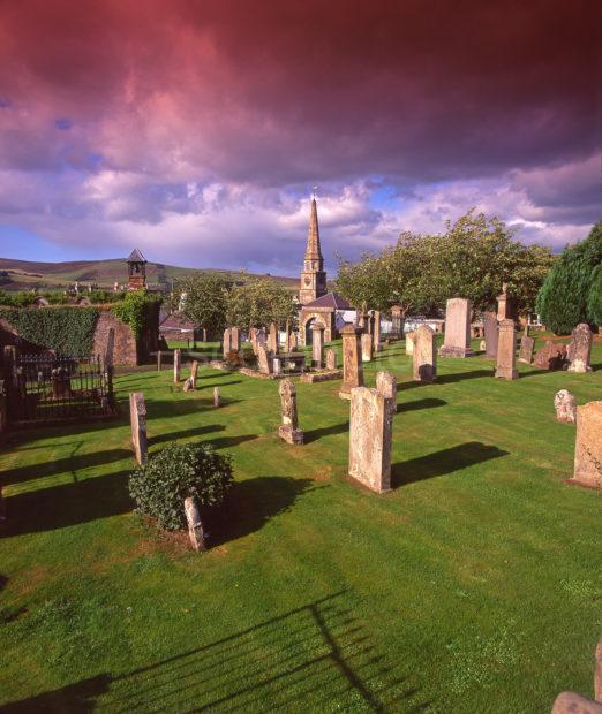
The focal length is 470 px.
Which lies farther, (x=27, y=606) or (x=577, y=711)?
(x=27, y=606)

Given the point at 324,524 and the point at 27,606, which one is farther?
the point at 324,524

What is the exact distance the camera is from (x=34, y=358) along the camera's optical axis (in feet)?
59.1

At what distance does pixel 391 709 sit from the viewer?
15.9 feet

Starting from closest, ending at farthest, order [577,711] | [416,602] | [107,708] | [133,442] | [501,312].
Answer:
[577,711], [107,708], [416,602], [133,442], [501,312]

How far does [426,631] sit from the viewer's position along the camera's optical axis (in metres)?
5.88

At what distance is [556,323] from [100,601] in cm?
3571

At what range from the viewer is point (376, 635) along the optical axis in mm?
5844

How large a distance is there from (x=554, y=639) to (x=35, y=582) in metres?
7.29

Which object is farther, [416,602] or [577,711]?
[416,602]

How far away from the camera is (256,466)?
11.5 m

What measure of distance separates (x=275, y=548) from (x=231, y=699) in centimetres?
292

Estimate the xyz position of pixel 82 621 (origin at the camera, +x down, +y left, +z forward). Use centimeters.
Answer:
(357, 295, 632)

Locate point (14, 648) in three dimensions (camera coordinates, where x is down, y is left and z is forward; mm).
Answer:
(3658, 3586, 5863)

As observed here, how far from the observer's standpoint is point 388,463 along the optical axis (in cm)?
984

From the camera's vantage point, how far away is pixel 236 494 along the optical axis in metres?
9.95

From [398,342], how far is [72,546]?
104 ft

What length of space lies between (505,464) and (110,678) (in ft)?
29.6

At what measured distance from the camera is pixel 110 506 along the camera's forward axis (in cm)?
964

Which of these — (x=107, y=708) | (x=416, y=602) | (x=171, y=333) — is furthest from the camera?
(x=171, y=333)

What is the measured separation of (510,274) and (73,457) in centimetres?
3942

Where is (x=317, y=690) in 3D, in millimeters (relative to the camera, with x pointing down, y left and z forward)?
(3643, -182, 5113)

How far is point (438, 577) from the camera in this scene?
6.93 meters
